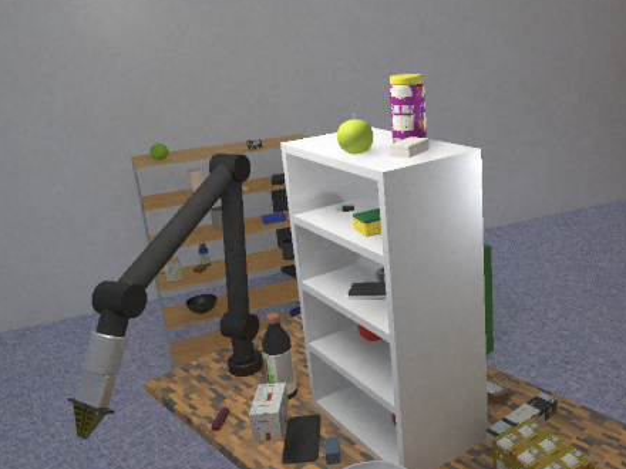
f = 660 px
Which is nearer to the camera, would you say: the block at <409, 147> or the spot at <347, 357>? Answer in JSON.
Answer: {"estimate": "block at <409, 147>"}
Camera-to-jar at <407, 107> range? In metres, please. Roughly is fine. Answer in JSON.
Answer: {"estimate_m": 1.2}
Depth to the spot at <534, 435>, please. In metres, please. Roughly is fine. Answer in JSON.
Answer: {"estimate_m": 1.3}
depth of the bottle at <279, 356>
In metres, please. Roughly is fine. Answer in JSON.
Answer: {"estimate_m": 1.6}
How do the spot at <384, 468> and the spot at <232, 311> compare, which is closer to the camera? Answer in JSON.
Answer: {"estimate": "spot at <384, 468>"}
